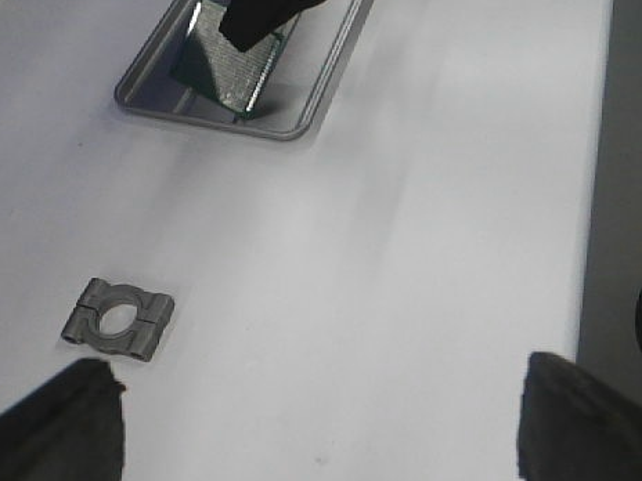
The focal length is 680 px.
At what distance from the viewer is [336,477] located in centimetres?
32.9

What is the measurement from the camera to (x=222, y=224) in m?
0.422

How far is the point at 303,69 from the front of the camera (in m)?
0.495

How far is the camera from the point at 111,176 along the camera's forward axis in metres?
0.452

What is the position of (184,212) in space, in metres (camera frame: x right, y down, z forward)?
(-0.087, -0.018, 0.430)

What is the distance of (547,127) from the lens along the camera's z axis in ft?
1.469

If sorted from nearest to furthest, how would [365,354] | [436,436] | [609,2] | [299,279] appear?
[436,436] → [365,354] → [299,279] → [609,2]

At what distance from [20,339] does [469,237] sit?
0.266 m

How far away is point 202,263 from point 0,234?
135 millimetres

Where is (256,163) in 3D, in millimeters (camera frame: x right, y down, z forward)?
(-43, -51, 449)

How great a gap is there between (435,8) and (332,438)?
1.130ft

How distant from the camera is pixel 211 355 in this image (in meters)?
0.371

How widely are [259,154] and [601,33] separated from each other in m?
0.263

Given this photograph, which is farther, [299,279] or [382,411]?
[299,279]

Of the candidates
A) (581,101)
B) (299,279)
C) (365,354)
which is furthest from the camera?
(581,101)

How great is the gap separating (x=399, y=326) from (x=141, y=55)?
0.287 metres

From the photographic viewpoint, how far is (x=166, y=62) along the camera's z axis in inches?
20.08

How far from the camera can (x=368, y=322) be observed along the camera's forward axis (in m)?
0.375

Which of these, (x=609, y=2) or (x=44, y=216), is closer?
(x=44, y=216)

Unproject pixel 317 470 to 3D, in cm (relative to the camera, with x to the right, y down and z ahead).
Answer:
(-0.2, 11.2, 33.1)

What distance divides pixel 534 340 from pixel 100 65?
1.217 ft

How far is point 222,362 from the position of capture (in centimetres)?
36.8

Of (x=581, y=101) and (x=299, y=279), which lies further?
(x=581, y=101)
